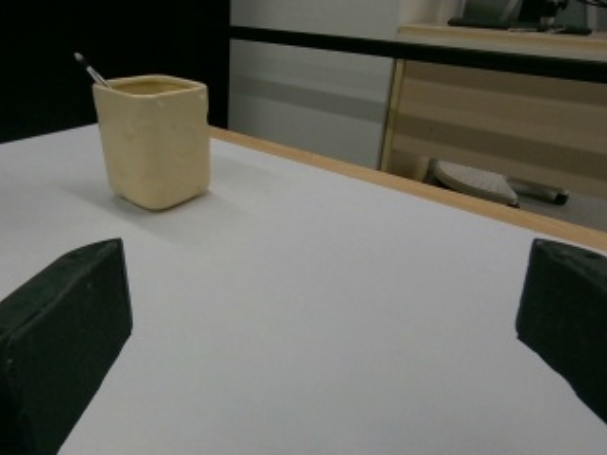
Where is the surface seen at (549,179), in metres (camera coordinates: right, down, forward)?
(0.786, -0.155, 1.349)

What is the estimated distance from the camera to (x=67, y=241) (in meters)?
0.33

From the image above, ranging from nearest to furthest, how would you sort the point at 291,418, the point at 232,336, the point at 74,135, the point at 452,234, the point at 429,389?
1. the point at 291,418
2. the point at 429,389
3. the point at 232,336
4. the point at 452,234
5. the point at 74,135

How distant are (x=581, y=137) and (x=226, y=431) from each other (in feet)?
4.63

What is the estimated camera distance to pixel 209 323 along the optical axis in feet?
0.85

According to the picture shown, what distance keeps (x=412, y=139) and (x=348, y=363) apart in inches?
56.00

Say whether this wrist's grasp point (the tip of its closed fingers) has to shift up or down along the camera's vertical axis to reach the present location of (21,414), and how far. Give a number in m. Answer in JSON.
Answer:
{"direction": "down", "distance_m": 0.019}

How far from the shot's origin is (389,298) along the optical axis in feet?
0.97

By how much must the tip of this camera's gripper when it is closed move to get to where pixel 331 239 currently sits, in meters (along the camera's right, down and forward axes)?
(0.020, 0.002, 0.252)

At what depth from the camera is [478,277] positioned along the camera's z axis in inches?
12.89

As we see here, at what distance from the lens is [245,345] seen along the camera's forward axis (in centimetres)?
24.5

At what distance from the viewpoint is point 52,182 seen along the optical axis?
16.79 inches

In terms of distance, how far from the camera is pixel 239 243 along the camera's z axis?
0.35 metres

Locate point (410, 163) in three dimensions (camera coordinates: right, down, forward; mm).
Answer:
(481, -286, 1879)

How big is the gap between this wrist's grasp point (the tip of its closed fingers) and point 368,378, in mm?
145

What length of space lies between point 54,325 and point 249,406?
16.4 centimetres

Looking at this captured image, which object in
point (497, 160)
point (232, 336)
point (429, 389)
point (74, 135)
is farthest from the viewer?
point (497, 160)

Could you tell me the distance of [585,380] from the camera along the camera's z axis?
75mm

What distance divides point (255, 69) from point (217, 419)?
1704mm

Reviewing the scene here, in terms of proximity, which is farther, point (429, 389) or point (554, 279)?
point (429, 389)

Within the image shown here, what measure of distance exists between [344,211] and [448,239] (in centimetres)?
10.1

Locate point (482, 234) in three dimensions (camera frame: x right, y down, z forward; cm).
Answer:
(16.8, 0.6, 39.3)

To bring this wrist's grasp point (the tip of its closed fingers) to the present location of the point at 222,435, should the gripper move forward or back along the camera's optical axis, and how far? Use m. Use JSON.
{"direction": "forward", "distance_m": 0.081}

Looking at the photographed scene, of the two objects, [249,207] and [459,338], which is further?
[249,207]

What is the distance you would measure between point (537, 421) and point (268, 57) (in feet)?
5.48

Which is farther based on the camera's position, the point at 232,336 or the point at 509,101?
the point at 509,101

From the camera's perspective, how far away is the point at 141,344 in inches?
9.42
